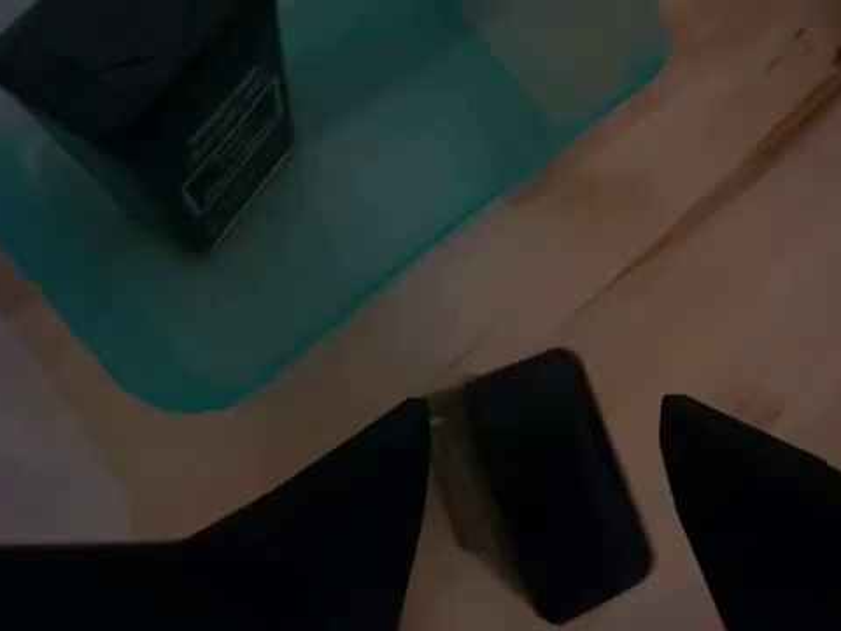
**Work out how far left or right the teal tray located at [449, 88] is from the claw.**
3.0 cm to the left

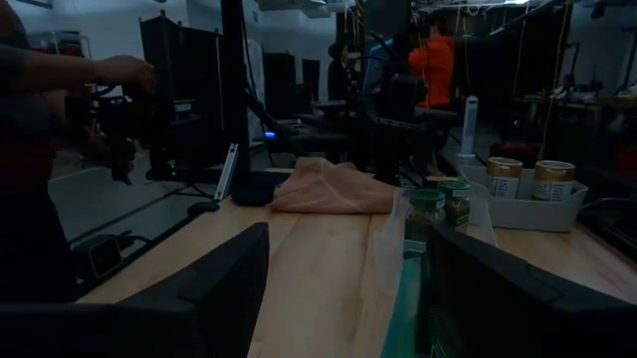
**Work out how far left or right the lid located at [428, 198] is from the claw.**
12.3 cm to the right

